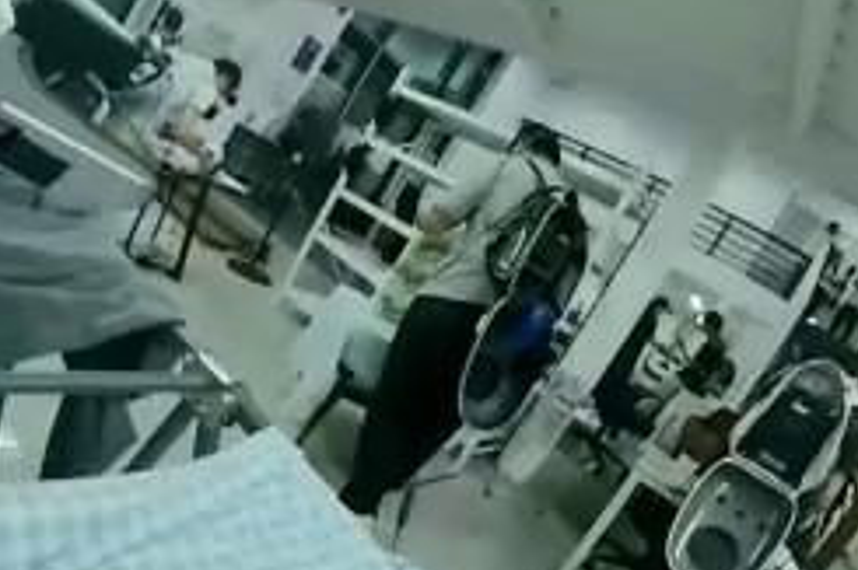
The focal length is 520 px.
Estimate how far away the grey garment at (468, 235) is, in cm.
184.4
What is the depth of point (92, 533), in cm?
28.1
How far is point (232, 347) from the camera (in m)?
2.824
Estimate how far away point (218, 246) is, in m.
4.441
